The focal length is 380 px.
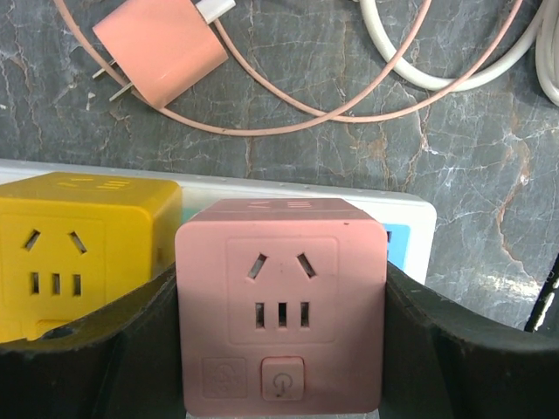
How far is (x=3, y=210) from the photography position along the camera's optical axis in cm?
11.4

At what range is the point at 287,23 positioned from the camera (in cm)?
19.1

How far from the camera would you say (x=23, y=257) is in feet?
0.387

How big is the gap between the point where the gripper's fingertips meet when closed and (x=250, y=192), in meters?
0.047

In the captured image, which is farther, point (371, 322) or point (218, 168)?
point (218, 168)

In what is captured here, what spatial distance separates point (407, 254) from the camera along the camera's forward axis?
191mm

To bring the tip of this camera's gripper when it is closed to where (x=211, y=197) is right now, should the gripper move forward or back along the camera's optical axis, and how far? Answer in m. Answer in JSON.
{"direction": "forward", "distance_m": 0.029}

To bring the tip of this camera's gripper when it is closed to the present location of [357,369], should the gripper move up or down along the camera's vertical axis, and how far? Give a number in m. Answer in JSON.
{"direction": "down", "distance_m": 0.026}

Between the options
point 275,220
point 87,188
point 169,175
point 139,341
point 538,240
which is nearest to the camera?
point 139,341

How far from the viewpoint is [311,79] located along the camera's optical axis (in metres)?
0.198

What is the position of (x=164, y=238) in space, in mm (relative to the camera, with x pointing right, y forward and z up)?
(-41, 138, -11)

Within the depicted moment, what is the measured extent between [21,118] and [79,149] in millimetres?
31

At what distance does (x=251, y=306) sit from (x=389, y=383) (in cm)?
4.6

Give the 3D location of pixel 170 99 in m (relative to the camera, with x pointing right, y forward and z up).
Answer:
(-0.052, 0.181, 0.053)

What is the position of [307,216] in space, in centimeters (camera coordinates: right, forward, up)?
(0.8, 10.7, -0.2)

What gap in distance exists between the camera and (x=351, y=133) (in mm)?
206

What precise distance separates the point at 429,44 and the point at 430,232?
0.327ft

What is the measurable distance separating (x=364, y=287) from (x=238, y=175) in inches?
4.68

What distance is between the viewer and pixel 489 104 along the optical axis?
0.681 feet

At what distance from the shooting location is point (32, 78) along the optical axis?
7.40 inches

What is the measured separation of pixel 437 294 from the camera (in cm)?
9.7

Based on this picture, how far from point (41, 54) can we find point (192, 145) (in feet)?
0.274

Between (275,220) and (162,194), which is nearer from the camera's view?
(275,220)

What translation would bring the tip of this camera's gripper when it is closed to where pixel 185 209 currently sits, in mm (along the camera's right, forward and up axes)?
(-45, 27, 19)

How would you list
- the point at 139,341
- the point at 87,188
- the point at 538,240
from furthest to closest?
the point at 538,240
the point at 87,188
the point at 139,341

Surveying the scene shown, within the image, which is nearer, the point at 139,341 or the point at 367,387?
the point at 139,341

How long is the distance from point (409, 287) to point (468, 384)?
43 millimetres
